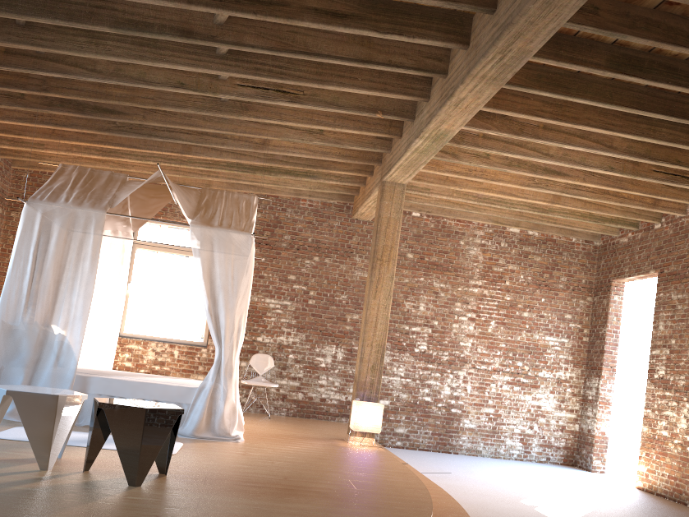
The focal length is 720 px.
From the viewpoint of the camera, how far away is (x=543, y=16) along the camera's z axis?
14.6 feet

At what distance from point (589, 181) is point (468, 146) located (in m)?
1.80

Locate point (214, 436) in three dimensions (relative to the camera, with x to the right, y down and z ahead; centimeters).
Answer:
(-128, 176, 713)

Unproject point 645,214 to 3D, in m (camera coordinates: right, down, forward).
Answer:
(4.20, -0.62, 10.04)

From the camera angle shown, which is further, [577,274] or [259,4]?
[577,274]

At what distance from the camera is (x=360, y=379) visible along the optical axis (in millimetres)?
8411

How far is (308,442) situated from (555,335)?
5.41 meters

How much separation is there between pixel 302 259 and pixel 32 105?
4.45m

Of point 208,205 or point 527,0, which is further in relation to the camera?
point 208,205

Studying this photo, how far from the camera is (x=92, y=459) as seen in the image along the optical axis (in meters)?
4.81

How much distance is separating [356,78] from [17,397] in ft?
12.6

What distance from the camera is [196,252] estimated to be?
24.5ft

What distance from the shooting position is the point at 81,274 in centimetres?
725

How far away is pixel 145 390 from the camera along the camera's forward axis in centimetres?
724

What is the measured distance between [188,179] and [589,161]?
5.81 m

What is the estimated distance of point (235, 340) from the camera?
7.46m

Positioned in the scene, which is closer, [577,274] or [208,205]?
[208,205]

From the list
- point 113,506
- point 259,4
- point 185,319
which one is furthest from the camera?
point 185,319

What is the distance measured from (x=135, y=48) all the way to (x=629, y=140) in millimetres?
4907

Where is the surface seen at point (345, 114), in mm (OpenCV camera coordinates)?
(7, -1501, 7791)

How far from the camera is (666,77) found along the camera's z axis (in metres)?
5.74

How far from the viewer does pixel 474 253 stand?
11.5 metres

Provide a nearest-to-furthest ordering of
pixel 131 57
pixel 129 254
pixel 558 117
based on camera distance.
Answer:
pixel 131 57, pixel 558 117, pixel 129 254
